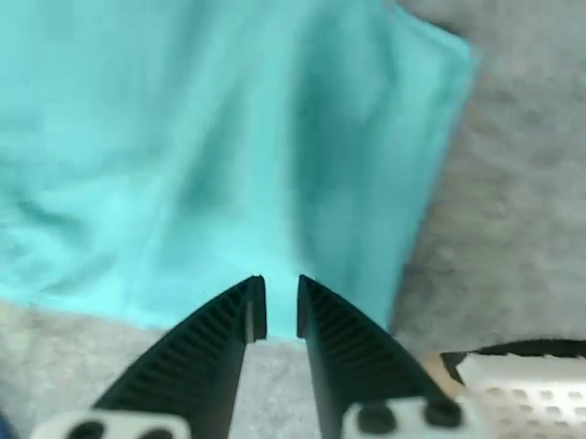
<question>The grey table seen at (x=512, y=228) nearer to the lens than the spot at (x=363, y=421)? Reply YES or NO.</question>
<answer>NO</answer>
